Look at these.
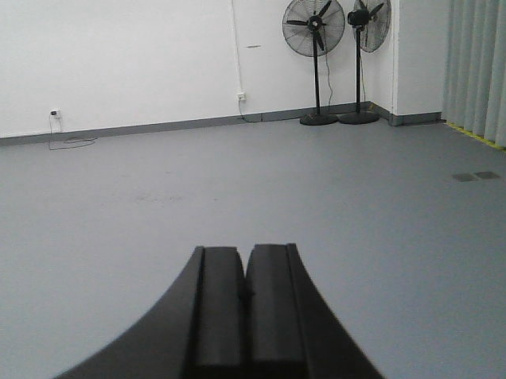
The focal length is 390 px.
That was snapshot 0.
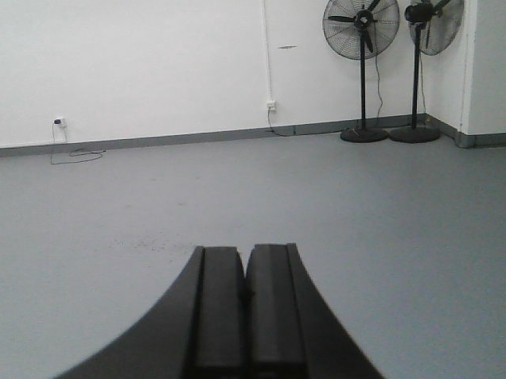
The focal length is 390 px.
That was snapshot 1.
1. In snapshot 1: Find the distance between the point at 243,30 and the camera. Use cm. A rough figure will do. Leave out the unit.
332
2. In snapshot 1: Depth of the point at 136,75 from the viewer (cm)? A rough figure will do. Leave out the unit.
348
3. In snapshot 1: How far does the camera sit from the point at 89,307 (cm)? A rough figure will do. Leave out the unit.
160
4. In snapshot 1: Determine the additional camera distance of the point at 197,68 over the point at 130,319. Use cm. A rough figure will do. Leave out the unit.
195
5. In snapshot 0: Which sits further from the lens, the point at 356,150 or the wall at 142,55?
wall at 142,55
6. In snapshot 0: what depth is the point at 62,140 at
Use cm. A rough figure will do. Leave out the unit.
427
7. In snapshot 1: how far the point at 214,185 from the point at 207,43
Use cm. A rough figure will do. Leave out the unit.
142
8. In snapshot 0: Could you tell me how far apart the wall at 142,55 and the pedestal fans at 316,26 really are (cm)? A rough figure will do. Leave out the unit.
175
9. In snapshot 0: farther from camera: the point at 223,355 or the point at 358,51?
point at 358,51
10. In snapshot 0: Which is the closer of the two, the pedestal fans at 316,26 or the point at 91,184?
point at 91,184
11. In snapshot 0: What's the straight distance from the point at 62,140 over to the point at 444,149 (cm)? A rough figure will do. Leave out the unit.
374
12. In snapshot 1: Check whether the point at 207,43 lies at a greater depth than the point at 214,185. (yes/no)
Yes.
